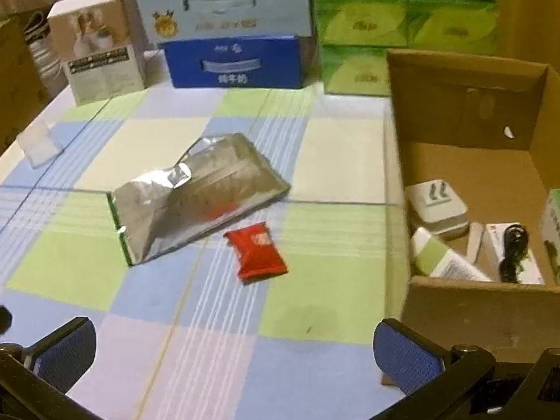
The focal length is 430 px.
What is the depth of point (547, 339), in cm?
21.8
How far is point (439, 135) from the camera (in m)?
0.495
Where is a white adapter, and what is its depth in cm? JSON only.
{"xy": [435, 205], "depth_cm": 39.0}
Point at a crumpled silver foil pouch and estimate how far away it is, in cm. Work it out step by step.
Position in the image: (197, 194)
Endpoints: (118, 230), (265, 156)
Apparent size = sqrt((265 - 118)**2 + (230 - 156)**2) = 165 px
Real size ~ 18.1 cm
Depth = focal length * real size / apparent size = 430 * 18.1 / 165 = 47.2 cm
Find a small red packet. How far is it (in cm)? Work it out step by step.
Position in the image: (255, 253)
Endpoints: (236, 259), (275, 246)
Apparent size = sqrt((275 - 236)**2 + (259 - 246)**2) = 41 px
Real size ~ 4.0 cm
Depth = focal length * real size / apparent size = 430 * 4.0 / 41 = 42.0 cm
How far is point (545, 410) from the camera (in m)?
0.055
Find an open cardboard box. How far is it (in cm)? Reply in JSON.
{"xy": [521, 316], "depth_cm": 21.0}
